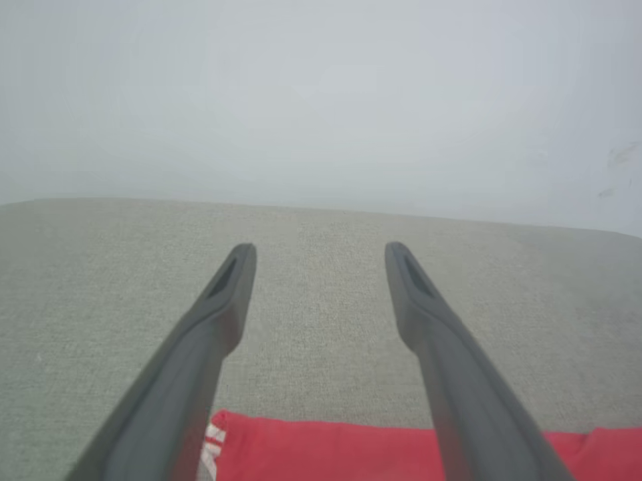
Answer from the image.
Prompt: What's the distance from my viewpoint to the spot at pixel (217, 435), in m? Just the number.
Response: 0.198

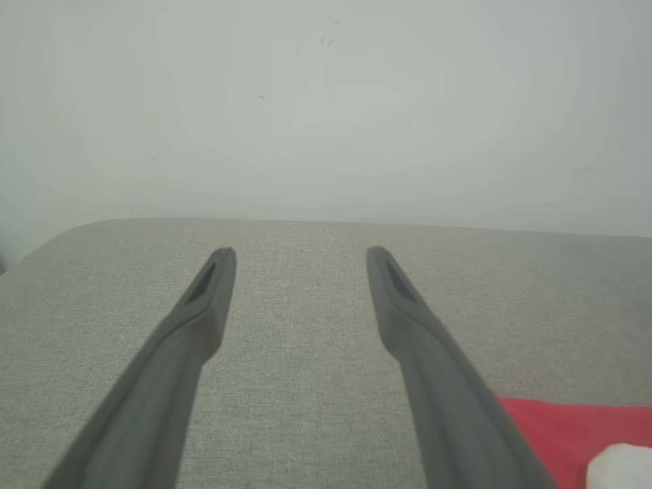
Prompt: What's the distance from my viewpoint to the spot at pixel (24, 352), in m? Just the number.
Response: 0.265

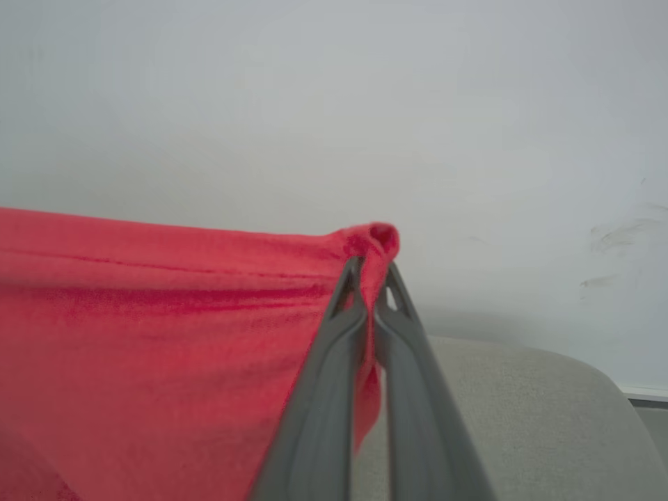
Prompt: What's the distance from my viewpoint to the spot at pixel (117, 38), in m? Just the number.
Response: 0.364

